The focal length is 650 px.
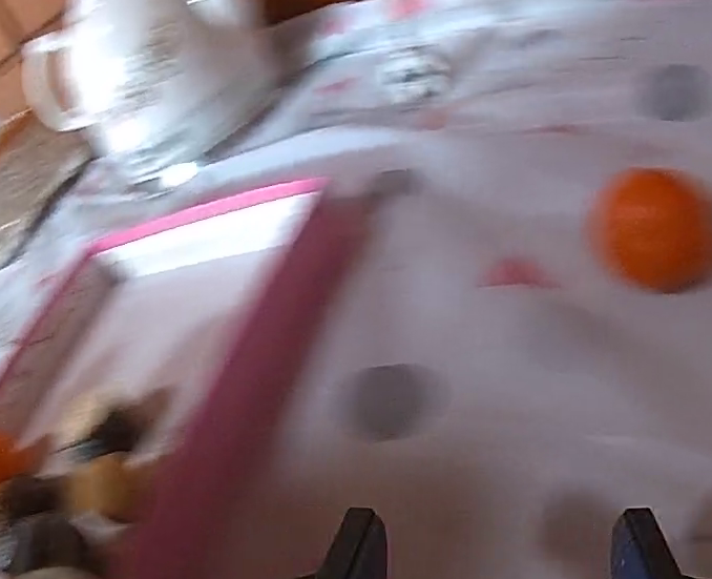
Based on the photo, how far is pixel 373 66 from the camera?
441mm

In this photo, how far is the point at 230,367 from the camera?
0.214 meters

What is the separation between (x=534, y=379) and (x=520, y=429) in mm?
18

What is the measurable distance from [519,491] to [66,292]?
0.295 metres

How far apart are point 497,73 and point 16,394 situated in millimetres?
321

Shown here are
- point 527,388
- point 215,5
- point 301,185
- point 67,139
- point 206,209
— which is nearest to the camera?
point 527,388

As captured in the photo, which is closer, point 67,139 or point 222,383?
point 222,383

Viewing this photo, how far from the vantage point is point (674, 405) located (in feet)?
0.526

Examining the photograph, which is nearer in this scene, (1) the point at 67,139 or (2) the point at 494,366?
(2) the point at 494,366

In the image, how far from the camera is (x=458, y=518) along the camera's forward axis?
165 millimetres

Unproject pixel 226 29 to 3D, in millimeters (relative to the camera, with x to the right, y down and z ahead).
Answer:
(-99, -183, 430)

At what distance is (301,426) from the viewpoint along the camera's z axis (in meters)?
0.215

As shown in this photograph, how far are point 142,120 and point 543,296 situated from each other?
0.334 meters

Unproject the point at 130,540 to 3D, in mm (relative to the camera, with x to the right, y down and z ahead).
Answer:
(-71, 72, 177)

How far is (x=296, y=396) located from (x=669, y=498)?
5.19 inches

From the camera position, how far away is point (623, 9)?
1.129 feet

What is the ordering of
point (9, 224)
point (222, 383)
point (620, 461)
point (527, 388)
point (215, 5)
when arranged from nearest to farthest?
point (620, 461) → point (527, 388) → point (222, 383) → point (215, 5) → point (9, 224)

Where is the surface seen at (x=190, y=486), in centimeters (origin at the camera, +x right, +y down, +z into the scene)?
(-5.4, 6.0, 19.3)

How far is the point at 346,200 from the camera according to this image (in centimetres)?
30.7

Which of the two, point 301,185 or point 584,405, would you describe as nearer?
point 584,405

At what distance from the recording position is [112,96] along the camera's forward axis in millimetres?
424

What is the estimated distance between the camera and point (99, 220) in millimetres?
489

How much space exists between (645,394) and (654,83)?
0.156m
